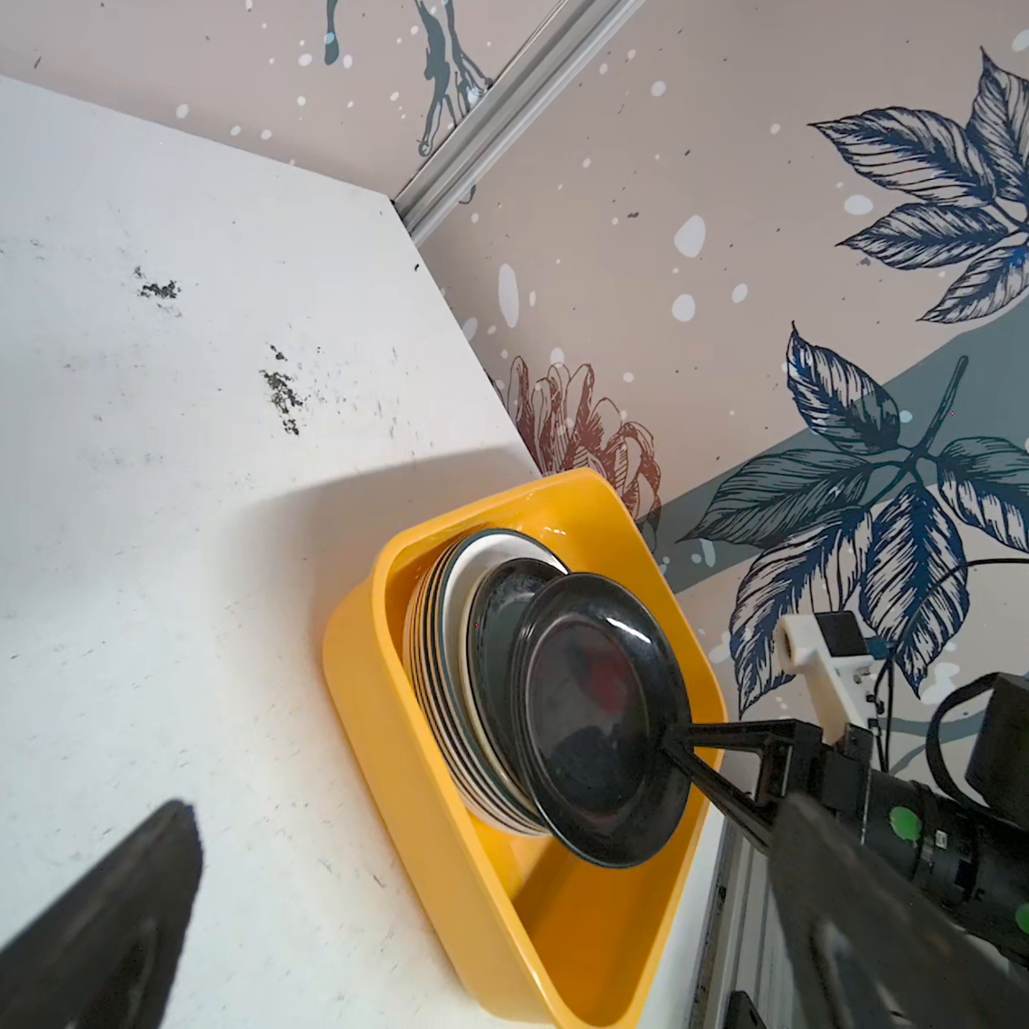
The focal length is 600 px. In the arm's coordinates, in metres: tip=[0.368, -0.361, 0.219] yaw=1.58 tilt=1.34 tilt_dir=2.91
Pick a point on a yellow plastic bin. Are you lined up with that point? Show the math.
Yellow plastic bin: at (464, 887)
Where the gripper would land if lowered straight down: (33, 985)
Gap right in the image ≈ 0.146 m
Gap up in the image ≈ 0.040 m
Image right, in the arm's axes = (cos(yaw), sin(yaw)) = (cos(1.58), sin(1.58)) = (-0.009, 1.000)
Image up, in the arm's axes = (-sin(yaw), cos(yaw)) = (-1.000, -0.009)
Move = gap right × image right + gap up × image up = 0.146 × (-0.009, 1.000) + 0.040 × (-1.000, -0.009) = (-0.041, 0.146) m
New position = tip + move = (0.368, -0.361) + (-0.041, 0.146) = (0.327, -0.215) m
Length of the move = √((-0.041)² + 0.146²) = 0.152 m
Lined up (within 0.02 m)? 0.152 ≥ 0.02, so no
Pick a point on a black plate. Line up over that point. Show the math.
Black plate: at (593, 711)
Where the gripper would land if lowered straight down: (33, 985)
Gap right in the image ≈ 0.226 m
Gap up in the image ≈ 0.133 m
Image right, in the arm's axes = (cos(yaw), sin(yaw)) = (cos(1.58), sin(1.58)) = (-0.009, 1.000)
Image up, in the arm's axes = (-sin(yaw), cos(yaw)) = (-1.000, -0.009)
Move = gap right × image right + gap up × image up = 0.226 × (-0.009, 1.000) + 0.133 × (-1.000, -0.009) = (-0.135, 0.225) m
New position = tip + move = (0.368, -0.361) + (-0.135, 0.225) = (0.233, -0.136) m
Length of the move = √((-0.135)² + 0.225²) = 0.262 m
Already lined up (within 0.02 m)? 0.262 ≥ 0.02, so no
